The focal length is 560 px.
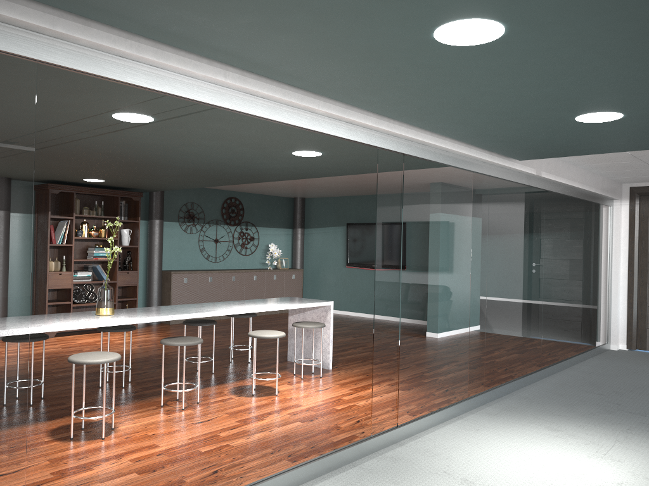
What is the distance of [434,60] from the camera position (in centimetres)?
230

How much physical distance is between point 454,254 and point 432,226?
0.38 m

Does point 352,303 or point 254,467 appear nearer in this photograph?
point 254,467

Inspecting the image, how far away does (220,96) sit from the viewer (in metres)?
2.52

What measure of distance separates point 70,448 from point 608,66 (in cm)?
351

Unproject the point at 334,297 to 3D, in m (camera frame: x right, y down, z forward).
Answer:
(0.19, 1.04, 10.69)

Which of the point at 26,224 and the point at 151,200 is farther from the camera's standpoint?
the point at 151,200

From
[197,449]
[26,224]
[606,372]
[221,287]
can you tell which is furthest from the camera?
[221,287]

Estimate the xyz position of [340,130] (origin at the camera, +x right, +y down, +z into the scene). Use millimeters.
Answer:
(91, -637, 3162)

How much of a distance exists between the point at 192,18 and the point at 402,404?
2729 millimetres

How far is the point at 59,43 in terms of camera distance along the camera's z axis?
6.52 ft

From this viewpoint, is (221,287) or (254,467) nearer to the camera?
(254,467)

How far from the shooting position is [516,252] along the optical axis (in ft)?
16.6

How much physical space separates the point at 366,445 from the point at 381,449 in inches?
6.7

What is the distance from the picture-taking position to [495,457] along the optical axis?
342 centimetres

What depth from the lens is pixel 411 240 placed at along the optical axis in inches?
148

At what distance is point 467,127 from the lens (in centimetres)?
355

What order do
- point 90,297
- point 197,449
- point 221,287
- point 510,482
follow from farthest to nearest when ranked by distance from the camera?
point 221,287, point 90,297, point 197,449, point 510,482

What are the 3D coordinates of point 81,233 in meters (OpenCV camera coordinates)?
(-3.28, -0.13, 7.59)

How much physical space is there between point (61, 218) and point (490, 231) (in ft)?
18.0

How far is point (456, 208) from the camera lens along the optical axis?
423 centimetres

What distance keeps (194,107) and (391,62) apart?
1.33 m

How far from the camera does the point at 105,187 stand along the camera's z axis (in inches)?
317
